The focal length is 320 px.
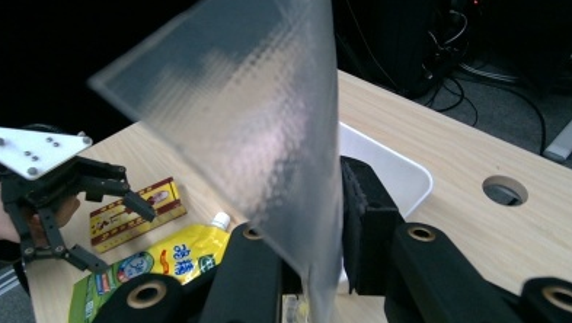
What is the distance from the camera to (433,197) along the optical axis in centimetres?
40.4

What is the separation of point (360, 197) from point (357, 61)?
169.2cm

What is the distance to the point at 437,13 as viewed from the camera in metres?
1.409

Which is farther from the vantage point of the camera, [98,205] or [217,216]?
[98,205]

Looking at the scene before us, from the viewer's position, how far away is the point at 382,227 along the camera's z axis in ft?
0.243

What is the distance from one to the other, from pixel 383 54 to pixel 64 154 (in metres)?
1.542

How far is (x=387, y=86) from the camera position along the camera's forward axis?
5.412 ft

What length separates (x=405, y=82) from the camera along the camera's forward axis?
1553mm

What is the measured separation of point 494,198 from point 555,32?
4.115ft

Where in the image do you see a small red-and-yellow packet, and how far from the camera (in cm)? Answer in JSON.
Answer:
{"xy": [115, 227], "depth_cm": 41.6}

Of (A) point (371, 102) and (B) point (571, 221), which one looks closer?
(B) point (571, 221)

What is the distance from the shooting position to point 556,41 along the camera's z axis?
1.218 m

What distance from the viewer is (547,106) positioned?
1.439m

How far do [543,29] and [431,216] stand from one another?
137.9 centimetres

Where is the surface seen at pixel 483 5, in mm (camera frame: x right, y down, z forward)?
(995, -788, 1564)

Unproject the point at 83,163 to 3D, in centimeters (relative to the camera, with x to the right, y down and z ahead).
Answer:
(-22.1, 0.2, 34.6)

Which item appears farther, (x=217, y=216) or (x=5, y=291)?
(x=5, y=291)

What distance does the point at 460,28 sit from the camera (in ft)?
4.970
